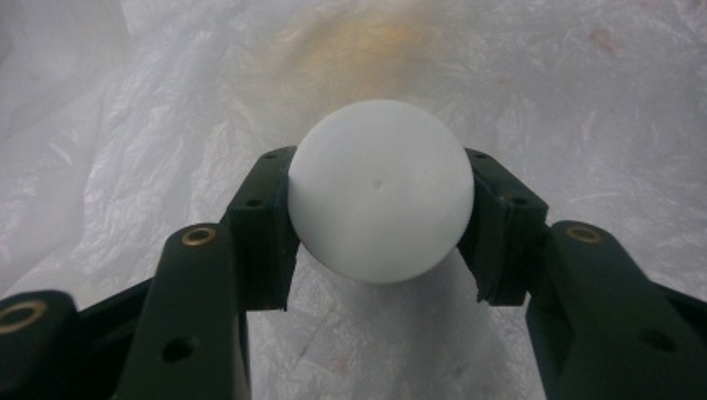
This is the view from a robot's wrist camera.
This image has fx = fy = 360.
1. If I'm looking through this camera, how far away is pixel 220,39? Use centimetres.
Estimated at 22.1 centimetres.
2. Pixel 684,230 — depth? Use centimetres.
Close to 11.3 centimetres.
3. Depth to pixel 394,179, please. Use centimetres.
6.9 centimetres, roughly.
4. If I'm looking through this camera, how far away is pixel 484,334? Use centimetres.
About 11.2 centimetres.
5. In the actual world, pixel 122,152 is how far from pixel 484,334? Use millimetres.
They're about 196 millimetres apart.
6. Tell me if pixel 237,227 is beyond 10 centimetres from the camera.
No.
